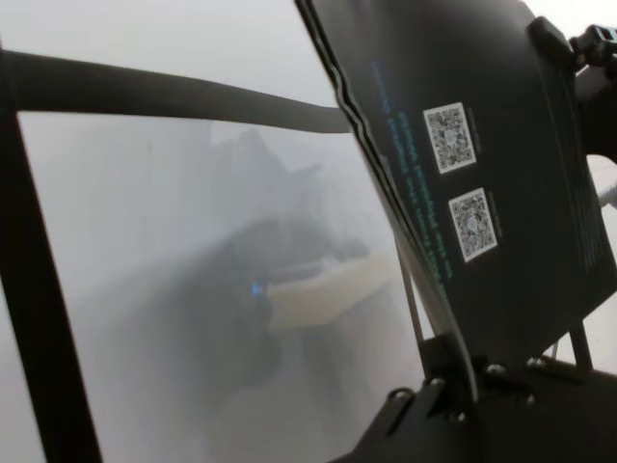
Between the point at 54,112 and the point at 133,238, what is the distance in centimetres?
4.2

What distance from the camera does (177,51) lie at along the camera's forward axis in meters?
0.207

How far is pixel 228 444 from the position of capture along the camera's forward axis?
0.202m

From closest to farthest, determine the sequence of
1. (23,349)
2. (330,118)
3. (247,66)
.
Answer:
(23,349), (247,66), (330,118)

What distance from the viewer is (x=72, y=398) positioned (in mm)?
150

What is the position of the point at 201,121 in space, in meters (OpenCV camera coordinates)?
(-0.043, -0.046, 0.219)

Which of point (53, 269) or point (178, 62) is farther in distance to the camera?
point (178, 62)

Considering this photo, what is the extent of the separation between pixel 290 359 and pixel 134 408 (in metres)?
0.090

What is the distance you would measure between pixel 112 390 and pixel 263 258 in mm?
94

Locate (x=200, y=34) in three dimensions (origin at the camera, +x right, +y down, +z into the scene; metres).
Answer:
(-0.043, -0.078, 0.218)

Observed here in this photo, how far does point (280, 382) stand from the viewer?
0.238 m

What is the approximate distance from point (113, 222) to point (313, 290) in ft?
0.404

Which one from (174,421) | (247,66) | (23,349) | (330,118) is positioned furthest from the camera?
(330,118)

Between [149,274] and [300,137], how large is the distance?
0.435ft

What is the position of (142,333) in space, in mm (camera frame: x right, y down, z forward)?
(-52, 27, 176)

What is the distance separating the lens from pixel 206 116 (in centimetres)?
22.3

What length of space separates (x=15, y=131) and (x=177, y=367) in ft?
0.276

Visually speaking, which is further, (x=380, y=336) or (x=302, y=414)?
(x=380, y=336)

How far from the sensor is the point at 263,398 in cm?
22.5

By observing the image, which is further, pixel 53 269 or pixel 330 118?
pixel 330 118

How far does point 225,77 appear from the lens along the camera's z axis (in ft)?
0.768

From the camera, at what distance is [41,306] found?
14.7 centimetres

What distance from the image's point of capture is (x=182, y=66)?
210mm
